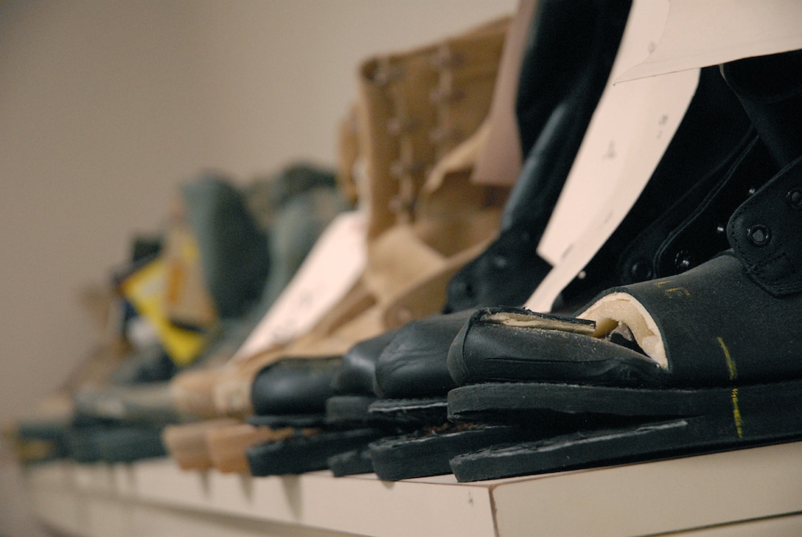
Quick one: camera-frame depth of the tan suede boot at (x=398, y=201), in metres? About 0.938 metres
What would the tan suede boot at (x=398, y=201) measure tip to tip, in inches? About 11.8 inches
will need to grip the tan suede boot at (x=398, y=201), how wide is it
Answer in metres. About 0.101 metres
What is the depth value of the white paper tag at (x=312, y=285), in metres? About 1.085 metres
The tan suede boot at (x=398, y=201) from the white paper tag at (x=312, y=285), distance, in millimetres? About 169 millimetres
